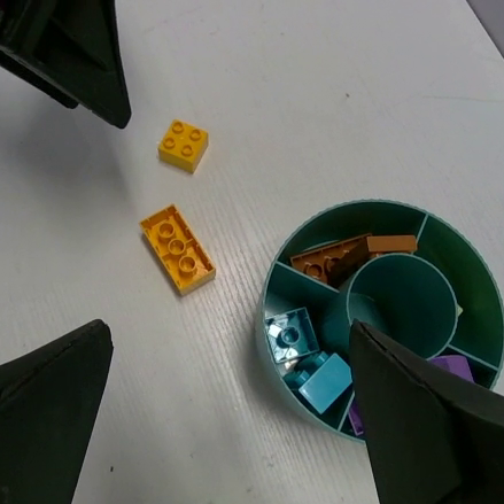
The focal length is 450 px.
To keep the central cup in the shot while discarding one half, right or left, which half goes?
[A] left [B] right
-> [A] left
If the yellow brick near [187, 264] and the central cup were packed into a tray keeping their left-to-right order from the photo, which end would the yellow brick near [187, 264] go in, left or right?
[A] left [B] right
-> [A] left
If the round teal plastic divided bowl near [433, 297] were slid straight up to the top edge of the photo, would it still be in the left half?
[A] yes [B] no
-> [B] no
